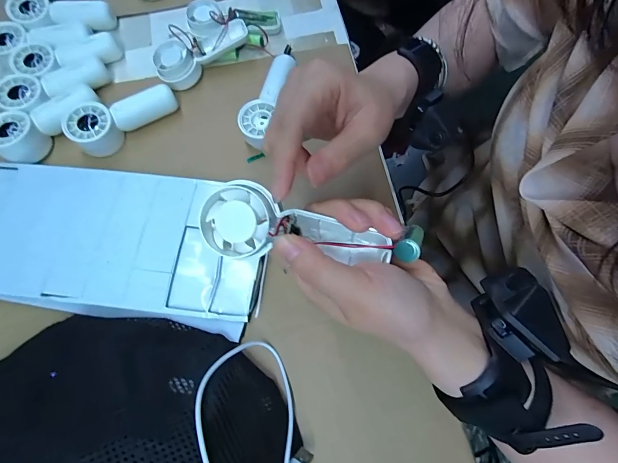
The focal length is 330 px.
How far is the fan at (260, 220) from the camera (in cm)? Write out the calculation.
Opposite edges: (201, 211), (421, 254)
Physical size ≈ 13.3 cm
Apparent size = √((421 − 201)² + (254 − 211)²) = 224 px
Distance = focal length × physical size ÷ apparent size = 330 × 13.3 ÷ 224 = 19.6 cm
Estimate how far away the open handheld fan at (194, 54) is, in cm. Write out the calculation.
Opposite edges: (163, 82), (241, 19)
Physical size ≈ 11.5 cm
Apparent size = √((241 − 163)² + (82 − 19)²) = 100 px
Distance = focal length × physical size ÷ apparent size = 330 × 11.5 ÷ 100 = 38.0 cm
